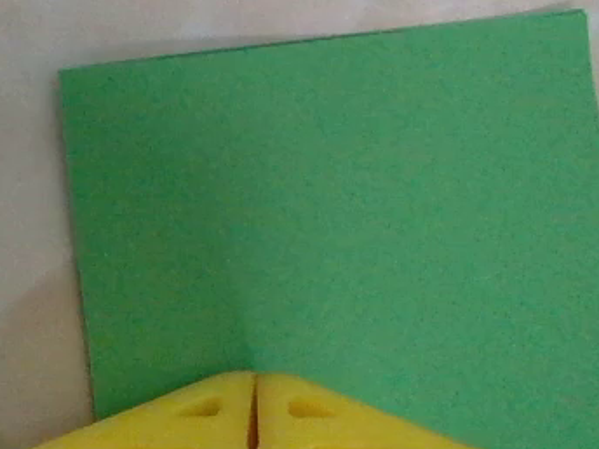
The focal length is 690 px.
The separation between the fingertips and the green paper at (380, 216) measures 3.2cm.
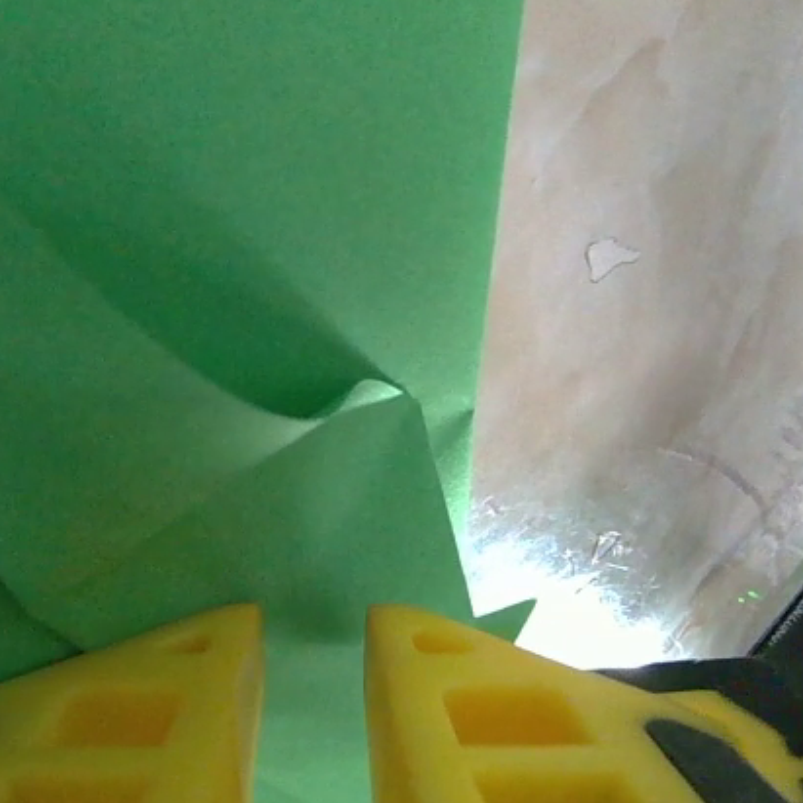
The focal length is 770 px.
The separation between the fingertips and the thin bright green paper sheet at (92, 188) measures 6.1cm.
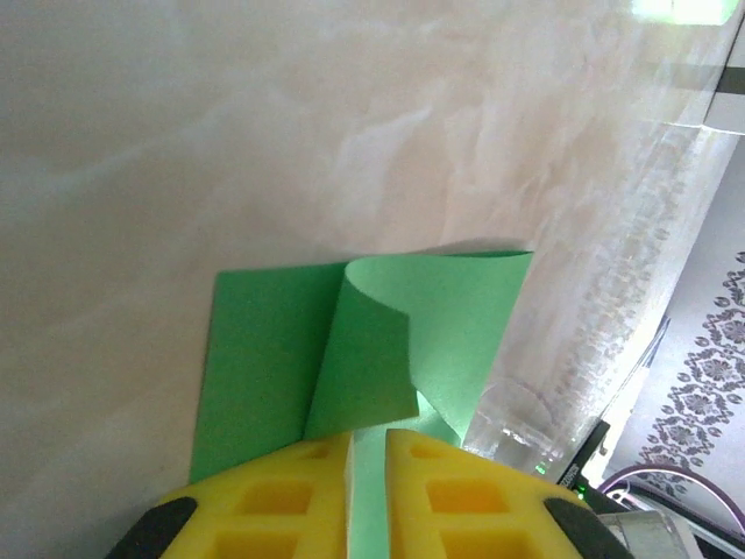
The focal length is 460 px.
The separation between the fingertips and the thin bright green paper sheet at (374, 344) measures 3.0cm.
